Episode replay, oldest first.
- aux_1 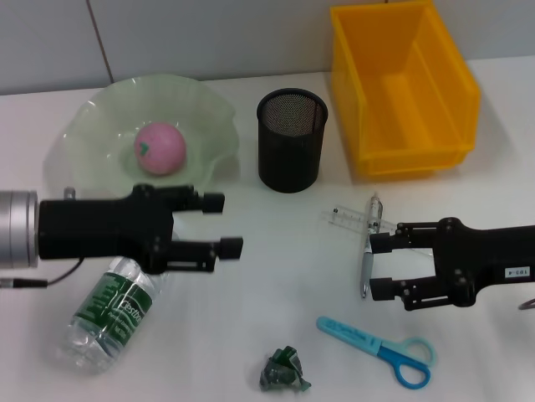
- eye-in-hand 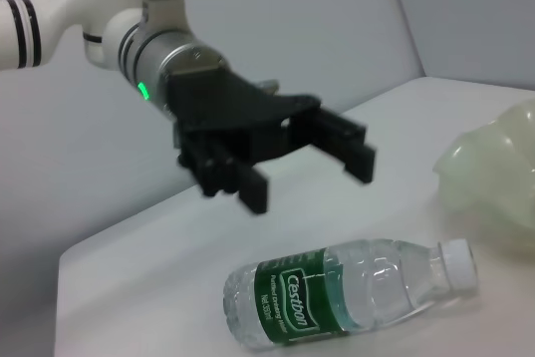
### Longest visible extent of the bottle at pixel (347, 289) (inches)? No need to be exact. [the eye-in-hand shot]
Approximately 7 in.

